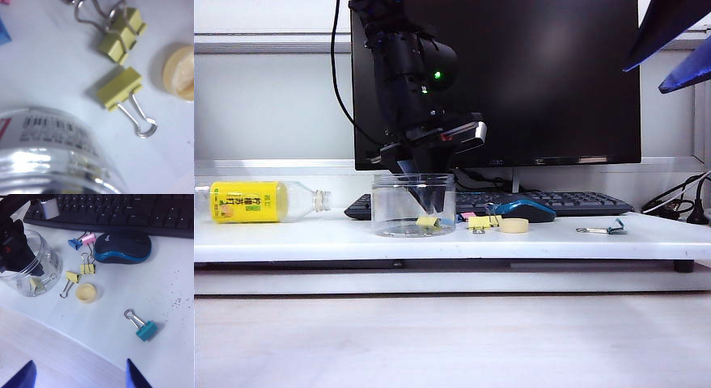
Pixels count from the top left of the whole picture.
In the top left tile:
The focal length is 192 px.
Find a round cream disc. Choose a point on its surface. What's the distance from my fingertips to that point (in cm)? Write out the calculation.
Where the fingertips would meet: at (72, 179), depth: about 9.5 cm
Round cream disc: at (193, 73), depth: about 12.0 cm
Ahead = object depth - fingertip depth = 12.0 - 9.5 = 2.5 cm
Right of the fingertips: about 7.3 cm
Down from the fingertips: about -5.6 cm
Total distance = sqrt(ahead^2 + right^2 + down^2) = sqrt(2.5^2 + 7.3^2 + (-5.6)^2) = 9.5 cm
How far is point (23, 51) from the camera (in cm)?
10.0
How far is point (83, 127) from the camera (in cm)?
11.7
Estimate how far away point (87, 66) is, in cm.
10.9
